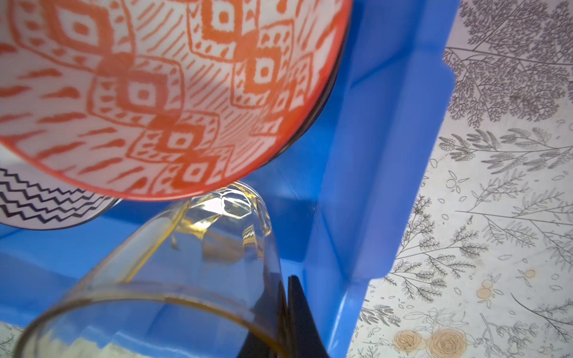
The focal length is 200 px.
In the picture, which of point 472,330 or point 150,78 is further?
point 472,330

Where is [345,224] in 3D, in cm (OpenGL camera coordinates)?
(3.4, -2.5, -10.8)

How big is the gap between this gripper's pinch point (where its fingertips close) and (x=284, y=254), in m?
0.104

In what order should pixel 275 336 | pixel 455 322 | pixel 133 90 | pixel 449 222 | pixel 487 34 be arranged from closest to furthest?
pixel 275 336
pixel 133 90
pixel 487 34
pixel 449 222
pixel 455 322

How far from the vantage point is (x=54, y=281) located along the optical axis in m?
0.132

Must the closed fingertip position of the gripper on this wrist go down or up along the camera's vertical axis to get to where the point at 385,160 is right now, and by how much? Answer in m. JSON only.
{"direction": "up", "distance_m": 0.056}

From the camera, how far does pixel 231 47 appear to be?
0.094 m

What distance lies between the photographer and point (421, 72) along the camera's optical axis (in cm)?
7.6

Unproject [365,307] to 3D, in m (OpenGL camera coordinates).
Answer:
(0.086, -0.130, -0.211)

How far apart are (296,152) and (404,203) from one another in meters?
0.104

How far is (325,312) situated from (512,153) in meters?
0.201

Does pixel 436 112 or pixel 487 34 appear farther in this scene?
pixel 487 34

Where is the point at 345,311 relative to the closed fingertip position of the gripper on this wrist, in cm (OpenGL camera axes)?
(3.2, -1.3, -0.5)

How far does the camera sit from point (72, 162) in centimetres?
6.4

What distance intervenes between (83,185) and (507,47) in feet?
0.885

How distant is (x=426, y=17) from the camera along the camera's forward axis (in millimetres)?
72

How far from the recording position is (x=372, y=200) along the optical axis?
0.088 meters

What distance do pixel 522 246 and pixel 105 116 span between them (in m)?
0.322

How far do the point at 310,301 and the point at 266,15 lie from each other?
0.164 metres

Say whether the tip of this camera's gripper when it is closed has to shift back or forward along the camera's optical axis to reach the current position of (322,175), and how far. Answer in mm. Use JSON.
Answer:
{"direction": "forward", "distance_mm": 85}

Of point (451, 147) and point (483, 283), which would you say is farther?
point (483, 283)

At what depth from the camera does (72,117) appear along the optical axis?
0.073 m

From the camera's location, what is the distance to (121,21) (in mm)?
88

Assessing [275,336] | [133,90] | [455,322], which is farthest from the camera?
[455,322]

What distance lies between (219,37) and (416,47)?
8.3cm

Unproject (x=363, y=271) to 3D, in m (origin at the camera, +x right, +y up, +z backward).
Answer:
(0.037, -0.043, -0.094)

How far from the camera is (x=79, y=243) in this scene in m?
0.167
